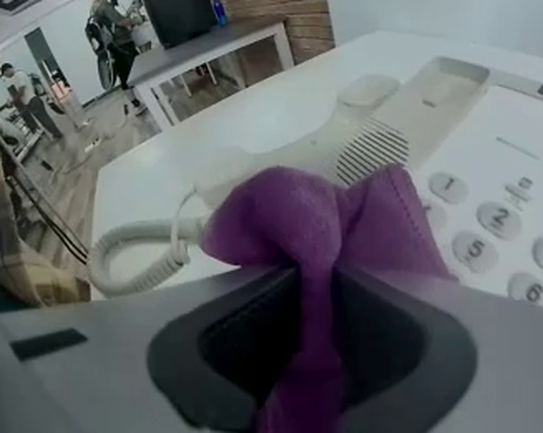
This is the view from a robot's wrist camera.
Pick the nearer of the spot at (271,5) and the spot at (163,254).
Should be the spot at (163,254).

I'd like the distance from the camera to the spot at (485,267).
Roughly 8.1 cm from the viewpoint.

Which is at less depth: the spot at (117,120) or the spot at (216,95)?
the spot at (216,95)

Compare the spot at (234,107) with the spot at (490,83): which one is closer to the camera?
The spot at (490,83), it seems.

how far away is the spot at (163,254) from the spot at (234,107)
Just about 23.4 cm.

